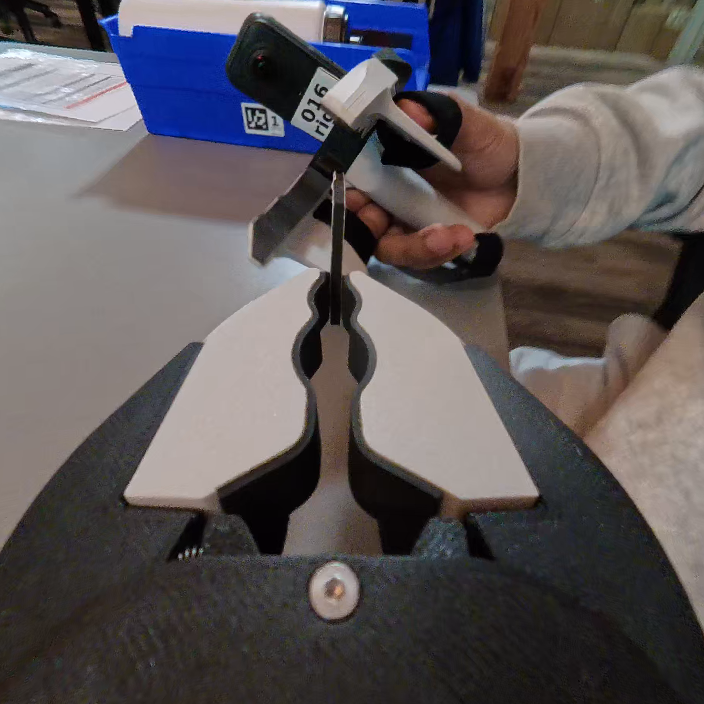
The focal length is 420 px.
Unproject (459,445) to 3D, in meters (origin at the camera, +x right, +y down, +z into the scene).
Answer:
(0.018, 0.015, 0.075)

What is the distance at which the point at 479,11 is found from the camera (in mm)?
1559

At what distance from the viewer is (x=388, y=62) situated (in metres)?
0.176

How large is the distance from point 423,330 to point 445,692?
0.215 ft

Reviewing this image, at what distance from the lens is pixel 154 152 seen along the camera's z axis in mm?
394

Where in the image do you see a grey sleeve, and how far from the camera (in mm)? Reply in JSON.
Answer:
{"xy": [656, 147], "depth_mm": 257}

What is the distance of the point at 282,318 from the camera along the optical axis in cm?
10.2

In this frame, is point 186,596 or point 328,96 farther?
point 328,96

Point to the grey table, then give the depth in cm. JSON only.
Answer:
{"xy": [1, 235], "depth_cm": 29.8}

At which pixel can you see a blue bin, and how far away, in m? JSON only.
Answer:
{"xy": [187, 93], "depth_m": 0.372}

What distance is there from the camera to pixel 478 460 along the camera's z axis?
73mm

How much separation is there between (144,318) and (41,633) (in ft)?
0.753

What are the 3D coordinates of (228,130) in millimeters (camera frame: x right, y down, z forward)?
(-126, -226, 400)

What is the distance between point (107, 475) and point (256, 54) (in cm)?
25.4

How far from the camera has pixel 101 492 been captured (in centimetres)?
6.7

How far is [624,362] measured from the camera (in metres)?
0.334

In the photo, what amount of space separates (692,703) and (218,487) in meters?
0.061

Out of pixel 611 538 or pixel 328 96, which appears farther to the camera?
pixel 328 96

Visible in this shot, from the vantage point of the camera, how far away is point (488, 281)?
11.94 inches
